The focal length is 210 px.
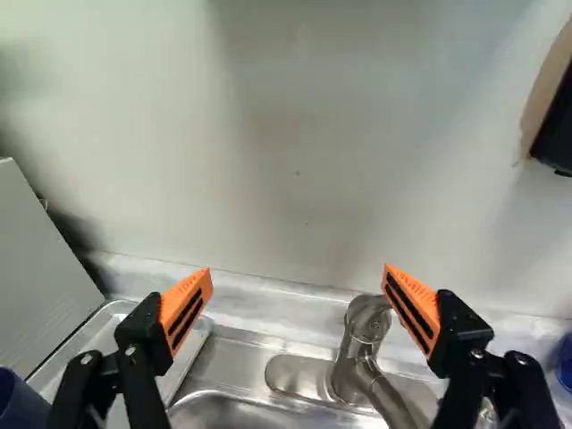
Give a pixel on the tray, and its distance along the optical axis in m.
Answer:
(98,344), 0.393 m

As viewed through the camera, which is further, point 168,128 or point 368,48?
point 168,128

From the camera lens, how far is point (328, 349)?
1.246 ft

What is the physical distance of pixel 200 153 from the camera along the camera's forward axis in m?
0.29

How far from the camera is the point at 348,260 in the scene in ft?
1.11

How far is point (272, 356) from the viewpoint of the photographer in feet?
1.21

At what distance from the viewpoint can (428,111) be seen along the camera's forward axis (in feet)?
0.71

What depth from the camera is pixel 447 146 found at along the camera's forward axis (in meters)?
0.23

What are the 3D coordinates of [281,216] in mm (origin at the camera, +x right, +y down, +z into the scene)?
(-18, -9, 319)

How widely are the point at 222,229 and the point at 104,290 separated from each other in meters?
0.35

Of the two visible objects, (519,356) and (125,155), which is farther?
(125,155)

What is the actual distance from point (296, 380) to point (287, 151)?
343mm

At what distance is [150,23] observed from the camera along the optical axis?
223 mm

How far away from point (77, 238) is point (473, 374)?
25.25 inches

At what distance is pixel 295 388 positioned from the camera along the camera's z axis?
1.066 ft

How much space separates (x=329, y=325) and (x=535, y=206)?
334mm

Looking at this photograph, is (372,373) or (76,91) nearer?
(372,373)

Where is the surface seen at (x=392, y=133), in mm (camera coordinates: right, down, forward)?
(108, -98, 235)
